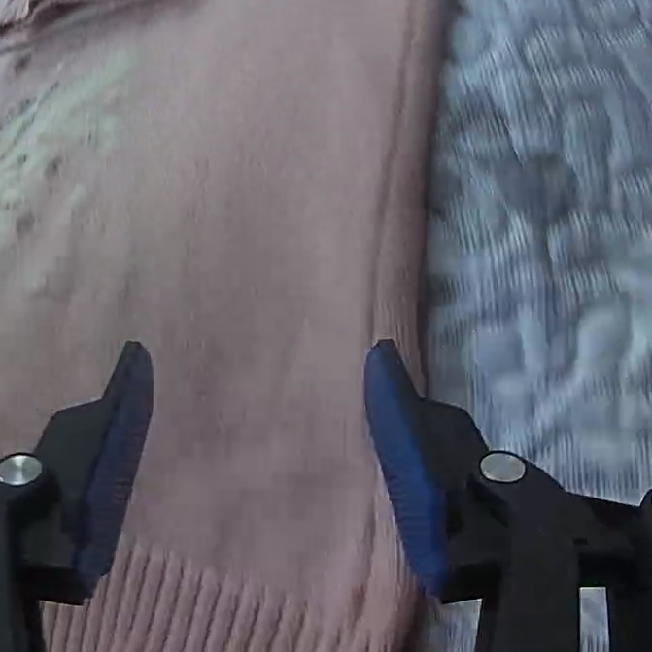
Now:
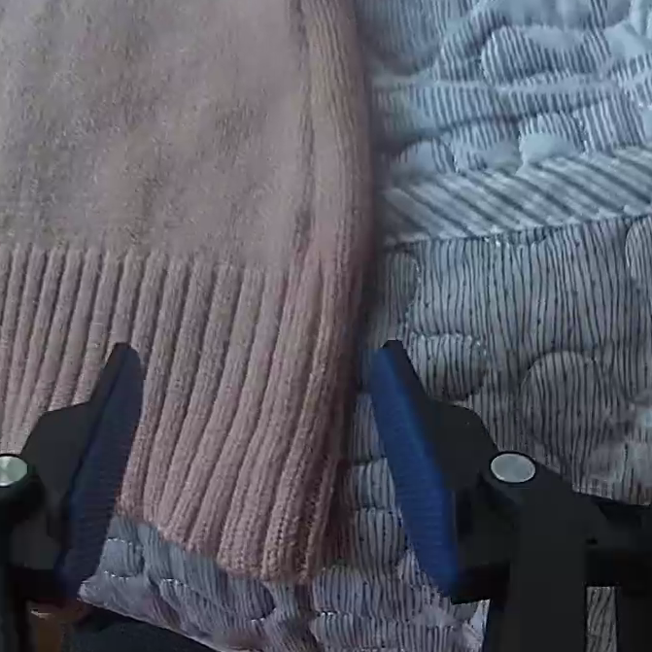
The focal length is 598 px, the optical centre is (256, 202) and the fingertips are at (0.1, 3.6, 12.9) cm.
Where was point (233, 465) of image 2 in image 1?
out of view
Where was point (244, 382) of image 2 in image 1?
out of view
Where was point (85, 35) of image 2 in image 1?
[161, 338]
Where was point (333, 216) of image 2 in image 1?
[383, 603]
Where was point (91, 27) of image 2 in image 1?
[166, 333]
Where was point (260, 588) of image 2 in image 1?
out of view
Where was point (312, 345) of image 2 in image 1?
out of view
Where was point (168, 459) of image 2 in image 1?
out of view
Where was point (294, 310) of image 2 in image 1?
out of view
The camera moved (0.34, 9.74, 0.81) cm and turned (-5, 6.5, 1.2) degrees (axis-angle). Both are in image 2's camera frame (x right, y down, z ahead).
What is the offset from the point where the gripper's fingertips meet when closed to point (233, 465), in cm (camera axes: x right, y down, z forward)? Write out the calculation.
In image 1: out of view, so can't triangulate
Depth by eye ≈ 13.9 cm
Right of the camera ≈ -0.6 cm
Down from the camera ≈ 6.6 cm
Offset = (right, down, depth) − fingertips = (-0.6, 6.6, 13.9) − (0.1, 3.6, 12.9) = (-0.7, 3.0, 1.0) cm
Would the fingertips close on that exact spot? no
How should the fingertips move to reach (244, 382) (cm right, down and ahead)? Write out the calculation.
In image 1: out of view, so can't triangulate
Depth by eye ≈ 14.7 cm
Right of the camera ≈ -0.3 cm
Down from the camera ≈ 4.6 cm
Offset = (right, down, depth) − fingertips = (-0.3, 4.6, 14.7) − (0.1, 3.6, 12.9) = (-0.4, 1.0, 1.8) cm
Would the fingertips close on that exact spot? maybe
